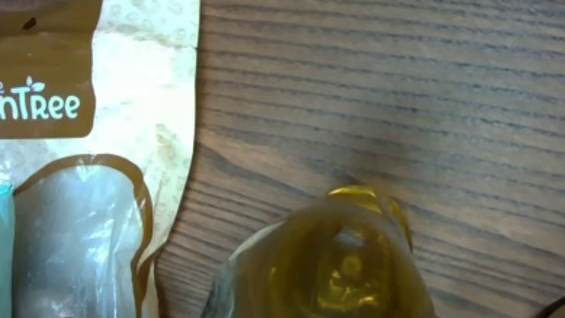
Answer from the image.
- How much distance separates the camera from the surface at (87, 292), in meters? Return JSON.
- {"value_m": 0.199}
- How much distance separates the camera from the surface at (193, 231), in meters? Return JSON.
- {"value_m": 0.216}
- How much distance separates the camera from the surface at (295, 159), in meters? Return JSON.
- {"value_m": 0.206}
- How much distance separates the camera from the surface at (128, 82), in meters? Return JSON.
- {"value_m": 0.209}
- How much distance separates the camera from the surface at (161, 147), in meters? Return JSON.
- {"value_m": 0.208}
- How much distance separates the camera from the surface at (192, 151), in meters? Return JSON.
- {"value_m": 0.217}
